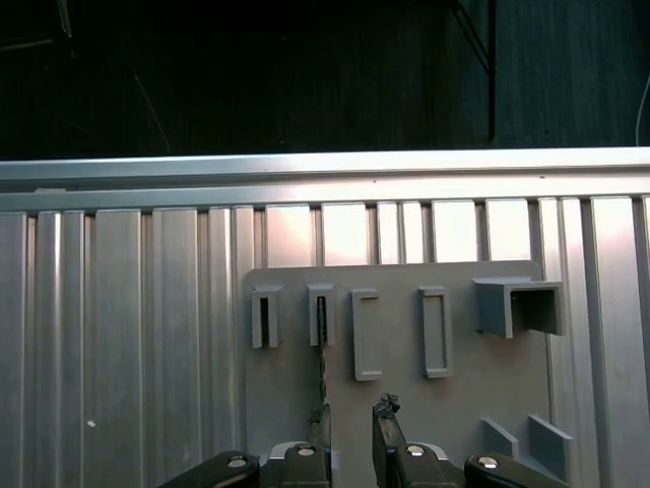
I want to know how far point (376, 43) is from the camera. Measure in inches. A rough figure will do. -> about 45 inches
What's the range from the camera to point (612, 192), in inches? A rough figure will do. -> about 12 inches
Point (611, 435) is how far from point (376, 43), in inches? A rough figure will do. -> about 45 inches
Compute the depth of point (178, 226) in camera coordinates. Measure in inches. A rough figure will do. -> about 11 inches
